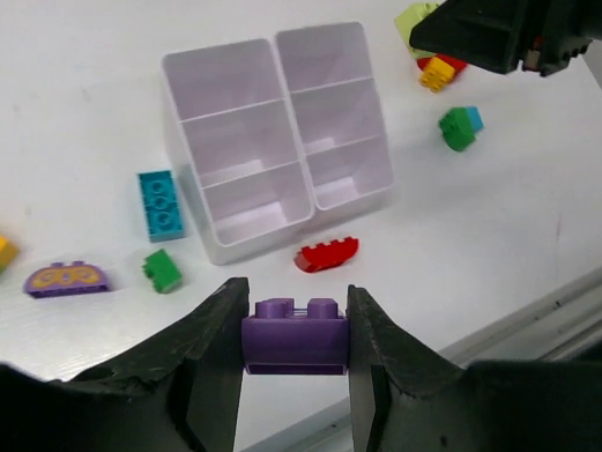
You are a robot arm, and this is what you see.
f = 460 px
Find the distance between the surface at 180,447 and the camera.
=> about 7.4 cm
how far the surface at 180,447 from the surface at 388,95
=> about 56.3 cm
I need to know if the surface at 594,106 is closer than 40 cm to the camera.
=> nope
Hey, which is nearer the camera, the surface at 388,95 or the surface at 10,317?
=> the surface at 10,317
